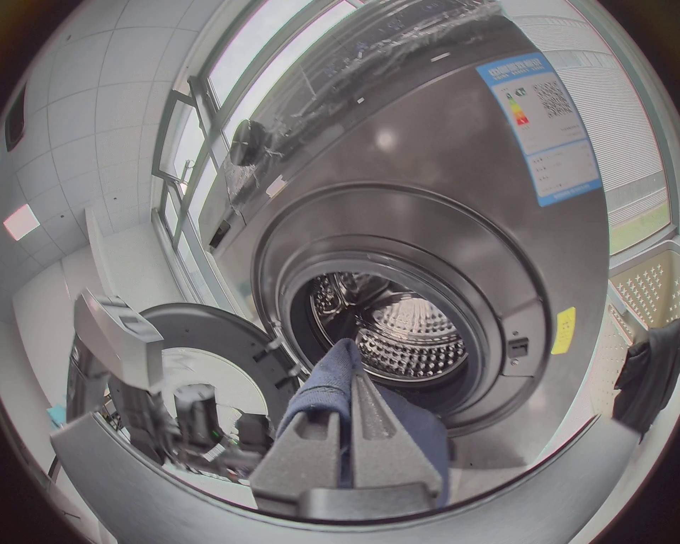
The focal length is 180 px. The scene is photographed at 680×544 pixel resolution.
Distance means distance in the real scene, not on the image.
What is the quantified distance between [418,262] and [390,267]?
2.6 centimetres

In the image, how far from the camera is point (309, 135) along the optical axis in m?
0.15

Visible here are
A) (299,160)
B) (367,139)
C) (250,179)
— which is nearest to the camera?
(367,139)

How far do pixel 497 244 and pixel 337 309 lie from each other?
0.54 m

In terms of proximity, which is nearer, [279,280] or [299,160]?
[299,160]

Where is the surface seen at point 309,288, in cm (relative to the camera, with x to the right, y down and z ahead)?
(-5.6, 3.1, 33.4)

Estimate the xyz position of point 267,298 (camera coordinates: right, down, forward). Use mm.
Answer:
(-135, 50, 327)

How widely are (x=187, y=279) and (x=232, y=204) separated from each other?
3.94 metres

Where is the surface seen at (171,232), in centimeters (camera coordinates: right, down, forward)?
(-324.8, -75.1, 272.9)

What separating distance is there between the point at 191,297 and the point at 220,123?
318.0cm

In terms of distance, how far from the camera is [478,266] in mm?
134

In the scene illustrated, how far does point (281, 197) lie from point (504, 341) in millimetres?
289

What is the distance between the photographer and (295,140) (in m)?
0.15

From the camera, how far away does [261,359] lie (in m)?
0.33

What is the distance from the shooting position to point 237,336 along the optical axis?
310 millimetres

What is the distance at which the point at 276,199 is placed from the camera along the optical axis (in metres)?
0.20

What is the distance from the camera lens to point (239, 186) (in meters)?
0.22

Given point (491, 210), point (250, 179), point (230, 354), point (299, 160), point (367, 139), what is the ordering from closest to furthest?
point (491, 210)
point (367, 139)
point (299, 160)
point (250, 179)
point (230, 354)

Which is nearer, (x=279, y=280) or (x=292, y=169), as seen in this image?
(x=292, y=169)

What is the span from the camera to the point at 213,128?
3.867 feet

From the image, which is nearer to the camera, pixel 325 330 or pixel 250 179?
pixel 250 179

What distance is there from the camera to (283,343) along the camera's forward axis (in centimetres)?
37.2

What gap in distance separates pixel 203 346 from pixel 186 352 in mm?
37
